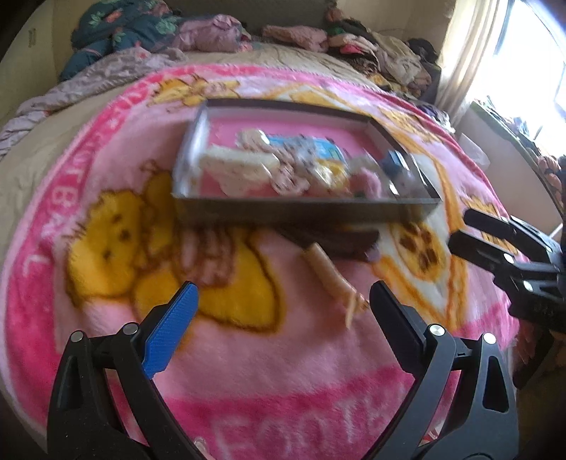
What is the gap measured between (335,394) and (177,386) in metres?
0.117

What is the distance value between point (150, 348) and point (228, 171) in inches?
6.66

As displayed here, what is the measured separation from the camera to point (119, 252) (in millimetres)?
150

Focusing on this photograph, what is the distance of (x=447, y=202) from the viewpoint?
0.293 metres

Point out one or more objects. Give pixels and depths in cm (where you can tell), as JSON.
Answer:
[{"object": "beige ribbed clip", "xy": [333, 280], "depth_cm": 17.3}, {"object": "curtain", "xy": [471, 53]}]

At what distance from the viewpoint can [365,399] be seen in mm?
126

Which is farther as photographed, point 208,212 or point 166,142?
point 166,142

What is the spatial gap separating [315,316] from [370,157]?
22.2cm

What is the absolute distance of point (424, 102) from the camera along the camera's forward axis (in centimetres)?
120.3

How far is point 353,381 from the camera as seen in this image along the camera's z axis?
135 millimetres

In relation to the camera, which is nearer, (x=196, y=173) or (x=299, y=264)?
(x=299, y=264)

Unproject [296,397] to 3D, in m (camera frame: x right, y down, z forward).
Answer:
(0.010, 0.125, 0.123)

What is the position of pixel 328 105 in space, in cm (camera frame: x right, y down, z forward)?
(10.6, -27.8, 44.1)

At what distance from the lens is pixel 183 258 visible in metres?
0.166

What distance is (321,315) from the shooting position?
164 millimetres

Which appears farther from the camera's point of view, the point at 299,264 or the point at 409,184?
the point at 409,184

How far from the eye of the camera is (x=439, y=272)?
8.33 inches

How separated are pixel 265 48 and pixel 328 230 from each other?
1363mm
